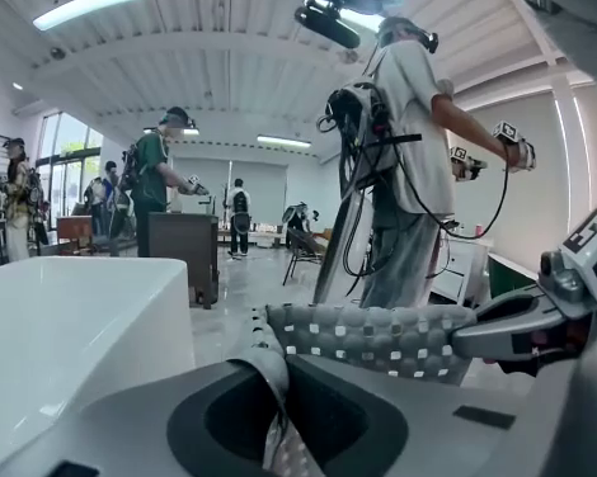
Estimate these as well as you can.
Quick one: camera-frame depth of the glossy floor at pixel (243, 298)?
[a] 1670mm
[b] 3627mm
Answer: [a] 1670mm
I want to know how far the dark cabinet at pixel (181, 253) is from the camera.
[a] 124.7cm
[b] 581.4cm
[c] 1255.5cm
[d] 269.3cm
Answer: [a] 124.7cm
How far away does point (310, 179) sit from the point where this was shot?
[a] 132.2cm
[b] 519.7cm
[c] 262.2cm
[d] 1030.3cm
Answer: [b] 519.7cm
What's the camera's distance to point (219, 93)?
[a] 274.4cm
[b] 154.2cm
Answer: [a] 274.4cm
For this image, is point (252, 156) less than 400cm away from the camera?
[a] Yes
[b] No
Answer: [b] No
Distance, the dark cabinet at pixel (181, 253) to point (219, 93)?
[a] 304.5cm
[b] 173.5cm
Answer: [a] 304.5cm
